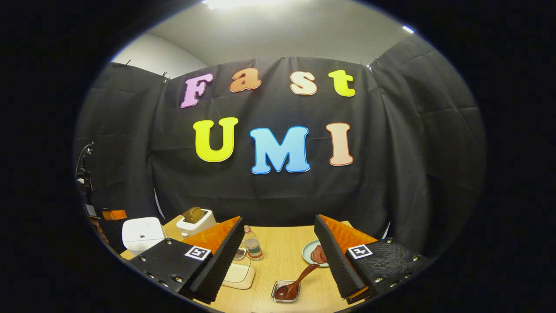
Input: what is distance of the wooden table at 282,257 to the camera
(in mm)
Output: It's roughly 452 mm from the lens.
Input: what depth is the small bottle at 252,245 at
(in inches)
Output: Around 16.2 in.
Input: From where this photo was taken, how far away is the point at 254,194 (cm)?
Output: About 82.6 cm from the camera.
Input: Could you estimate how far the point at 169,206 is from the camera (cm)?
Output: Looks like 81.3 cm.
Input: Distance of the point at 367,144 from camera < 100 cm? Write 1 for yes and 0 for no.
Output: 1
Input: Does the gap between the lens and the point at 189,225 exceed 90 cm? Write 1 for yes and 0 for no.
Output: 0
